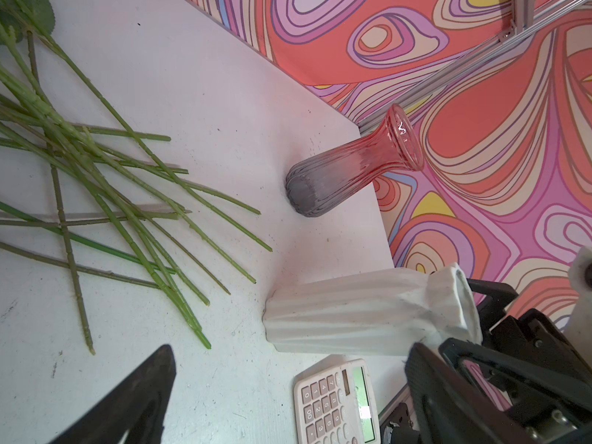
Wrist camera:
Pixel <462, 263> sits 68 centimeters from the camera.
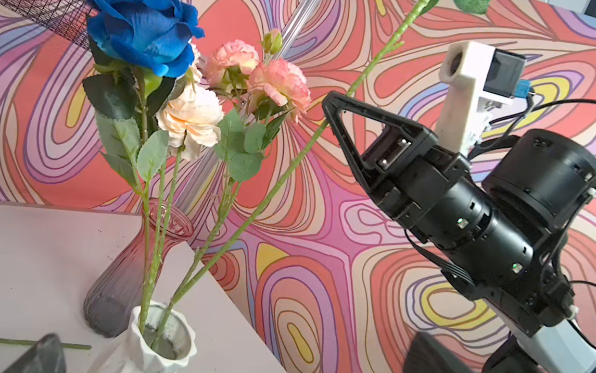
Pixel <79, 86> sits 65 centimeters from the camera.
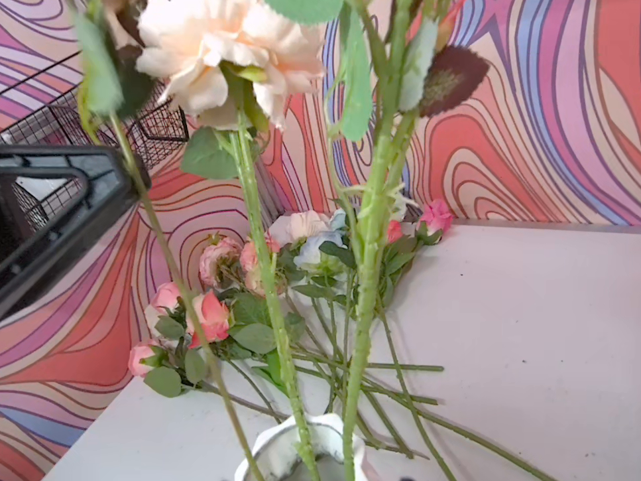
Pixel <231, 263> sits 80 centimeters from the camera.
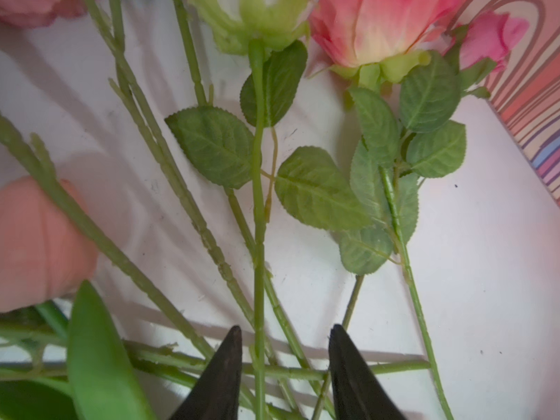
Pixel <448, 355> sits 21 centimeters from the camera.
